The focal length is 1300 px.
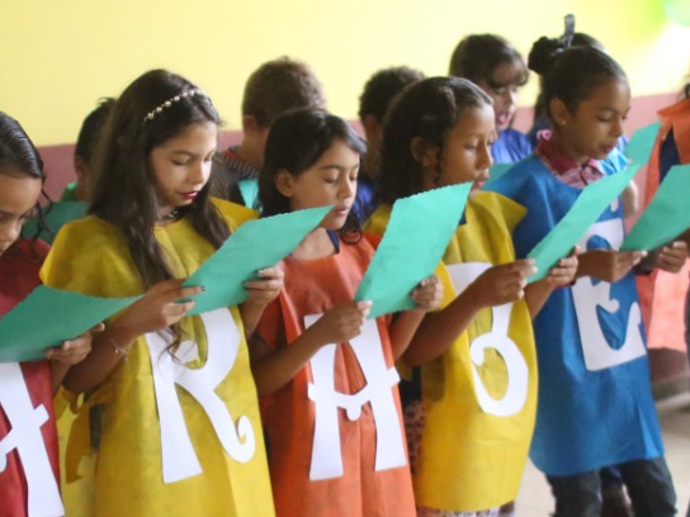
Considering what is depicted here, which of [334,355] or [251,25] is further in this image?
[251,25]

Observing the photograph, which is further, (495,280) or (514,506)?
(514,506)

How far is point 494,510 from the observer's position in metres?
2.48

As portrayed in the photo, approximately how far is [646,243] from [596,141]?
224mm

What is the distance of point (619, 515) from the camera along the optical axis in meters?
3.58

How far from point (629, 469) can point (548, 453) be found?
0.17 m

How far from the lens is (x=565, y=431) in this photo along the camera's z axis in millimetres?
2499

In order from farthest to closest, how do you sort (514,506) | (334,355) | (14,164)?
(514,506), (334,355), (14,164)

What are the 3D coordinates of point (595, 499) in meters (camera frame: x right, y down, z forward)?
(0.47, 0.46, 2.58)

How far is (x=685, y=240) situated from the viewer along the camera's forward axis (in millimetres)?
2633

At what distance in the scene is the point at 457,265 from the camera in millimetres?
2371

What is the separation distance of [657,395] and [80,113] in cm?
250

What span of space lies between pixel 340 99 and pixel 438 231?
211 centimetres

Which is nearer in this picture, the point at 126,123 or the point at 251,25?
the point at 126,123

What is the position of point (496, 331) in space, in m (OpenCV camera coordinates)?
(0.27, 0.13, 2.40)

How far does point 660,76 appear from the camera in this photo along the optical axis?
16.4 ft

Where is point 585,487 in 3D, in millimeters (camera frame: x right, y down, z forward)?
(450, 429, 2547)

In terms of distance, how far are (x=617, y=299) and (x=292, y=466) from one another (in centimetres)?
79

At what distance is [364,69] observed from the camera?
4.14m

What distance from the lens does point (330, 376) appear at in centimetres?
217

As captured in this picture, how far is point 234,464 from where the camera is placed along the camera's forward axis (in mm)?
2033

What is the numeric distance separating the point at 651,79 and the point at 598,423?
2.75 metres

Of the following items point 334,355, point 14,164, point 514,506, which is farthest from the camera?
point 514,506
